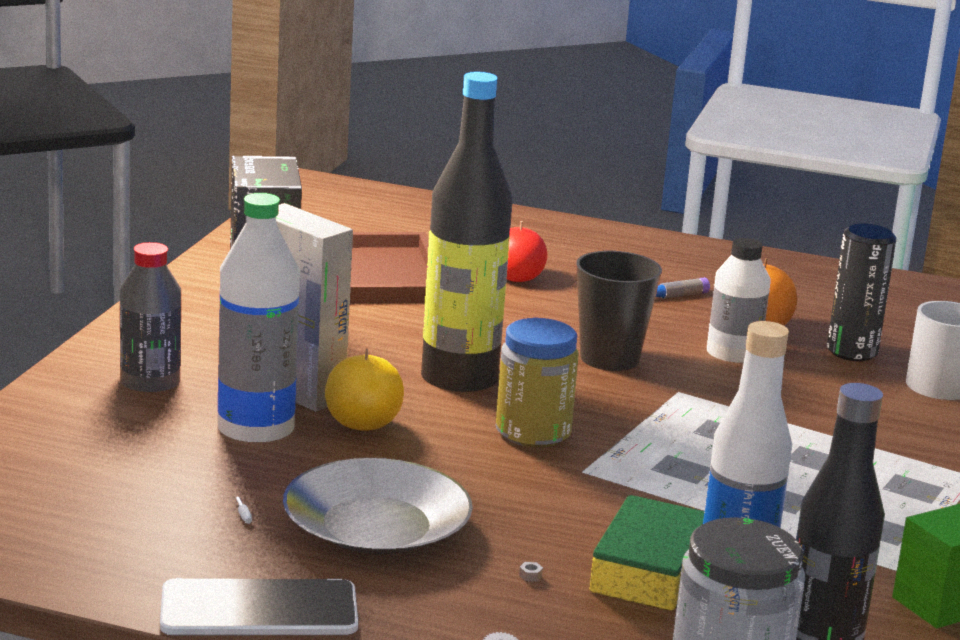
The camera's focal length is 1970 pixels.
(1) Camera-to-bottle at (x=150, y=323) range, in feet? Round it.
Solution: 6
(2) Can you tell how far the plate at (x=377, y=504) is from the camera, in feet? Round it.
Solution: 5
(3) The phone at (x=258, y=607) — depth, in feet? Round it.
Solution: 5
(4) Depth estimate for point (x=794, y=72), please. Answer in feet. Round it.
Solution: 17
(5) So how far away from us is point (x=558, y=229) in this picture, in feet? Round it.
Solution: 8
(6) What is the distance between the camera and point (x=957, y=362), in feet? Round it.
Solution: 6
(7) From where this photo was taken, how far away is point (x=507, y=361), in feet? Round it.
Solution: 6
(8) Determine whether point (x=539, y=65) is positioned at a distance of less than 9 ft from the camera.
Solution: No
